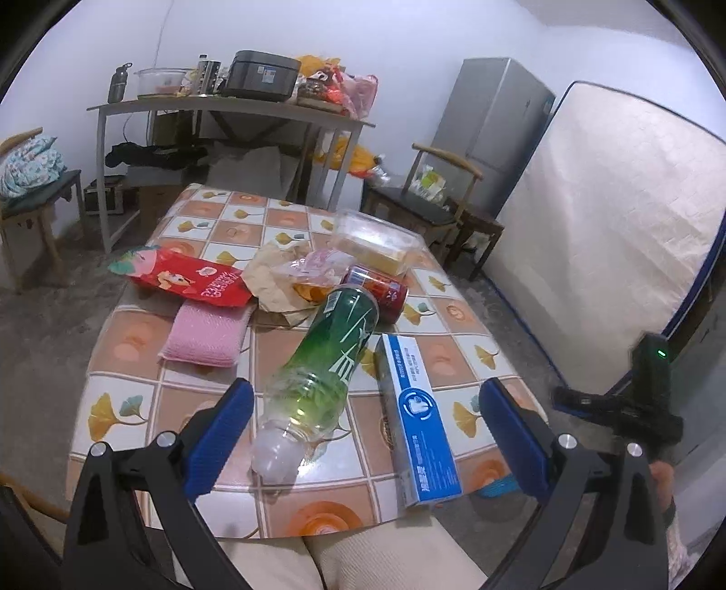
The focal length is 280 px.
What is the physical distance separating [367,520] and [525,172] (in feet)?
6.688

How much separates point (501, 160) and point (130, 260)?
207.9cm

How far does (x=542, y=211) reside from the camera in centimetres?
139.0

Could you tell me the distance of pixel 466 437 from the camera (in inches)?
11.80

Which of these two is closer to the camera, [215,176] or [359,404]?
[359,404]

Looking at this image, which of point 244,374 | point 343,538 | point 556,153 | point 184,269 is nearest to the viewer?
point 343,538

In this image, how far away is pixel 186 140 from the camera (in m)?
1.294

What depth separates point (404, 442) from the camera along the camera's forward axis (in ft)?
0.816

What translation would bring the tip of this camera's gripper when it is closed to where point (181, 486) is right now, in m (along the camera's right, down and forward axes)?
(-0.044, 0.011, -0.083)

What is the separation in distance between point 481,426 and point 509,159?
1952 mm

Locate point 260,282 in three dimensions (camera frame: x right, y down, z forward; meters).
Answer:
(-0.122, -0.026, 0.327)

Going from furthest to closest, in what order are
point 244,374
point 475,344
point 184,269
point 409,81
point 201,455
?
point 409,81 → point 475,344 → point 184,269 → point 244,374 → point 201,455

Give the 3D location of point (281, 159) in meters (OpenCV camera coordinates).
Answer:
(-0.417, -0.758, 1.287)

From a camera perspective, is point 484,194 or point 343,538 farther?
point 484,194

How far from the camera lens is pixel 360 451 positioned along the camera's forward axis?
0.252 meters

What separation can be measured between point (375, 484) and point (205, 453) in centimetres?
21.9

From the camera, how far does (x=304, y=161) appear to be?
4.916ft

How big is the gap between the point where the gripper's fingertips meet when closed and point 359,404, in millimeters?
179

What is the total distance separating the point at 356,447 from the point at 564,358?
4.805 ft

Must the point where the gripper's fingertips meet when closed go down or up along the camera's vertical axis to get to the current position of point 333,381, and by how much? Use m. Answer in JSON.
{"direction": "down", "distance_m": 0.031}

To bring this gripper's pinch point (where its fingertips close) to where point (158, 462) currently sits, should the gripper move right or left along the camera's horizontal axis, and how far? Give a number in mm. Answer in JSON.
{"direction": "left", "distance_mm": 55}

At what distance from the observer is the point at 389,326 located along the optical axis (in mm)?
404

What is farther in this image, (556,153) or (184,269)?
(556,153)

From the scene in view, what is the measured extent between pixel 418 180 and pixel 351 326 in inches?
75.00

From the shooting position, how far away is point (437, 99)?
1702 mm

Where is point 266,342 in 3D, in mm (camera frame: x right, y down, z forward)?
(-109, 45, 309)

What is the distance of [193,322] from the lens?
0.261 meters
